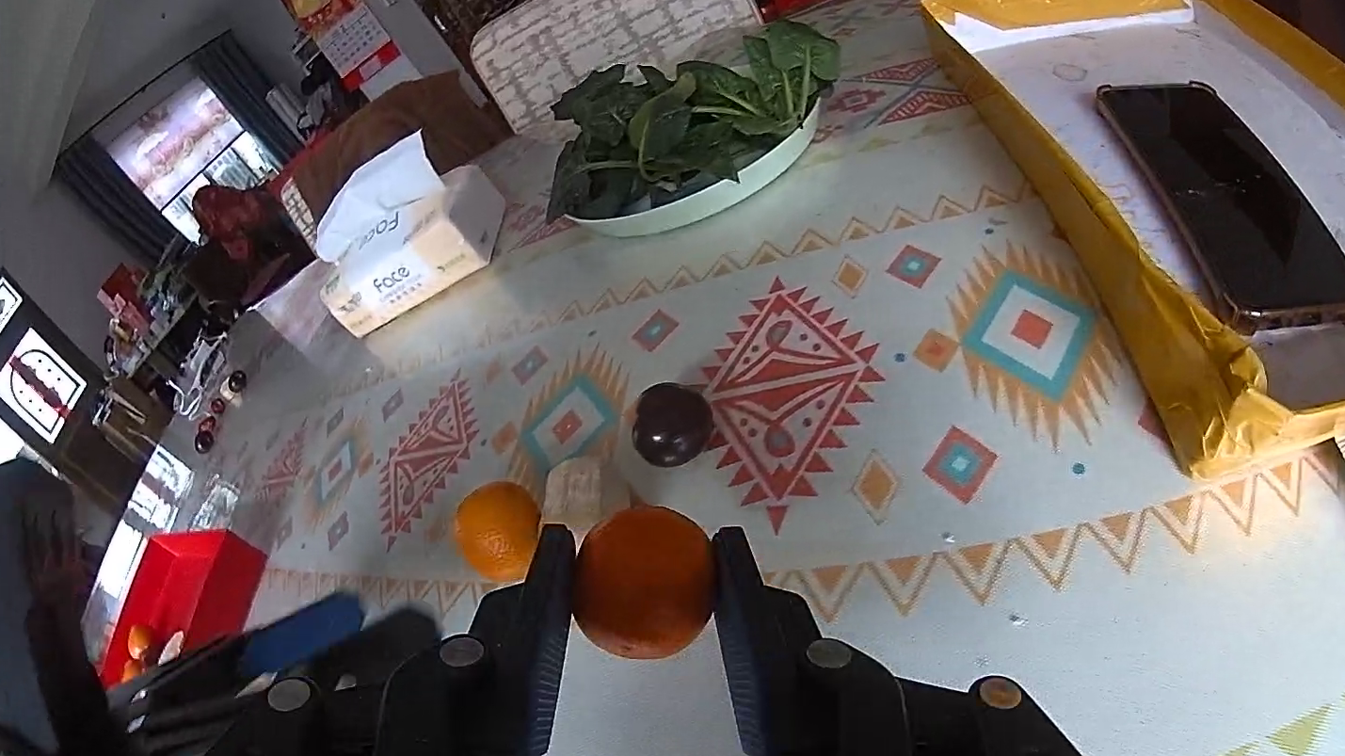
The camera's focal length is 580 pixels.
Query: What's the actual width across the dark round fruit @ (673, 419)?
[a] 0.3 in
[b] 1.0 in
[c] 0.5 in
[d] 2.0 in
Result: [b]
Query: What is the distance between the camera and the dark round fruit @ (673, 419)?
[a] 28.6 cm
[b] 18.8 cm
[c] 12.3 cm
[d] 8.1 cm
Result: [b]
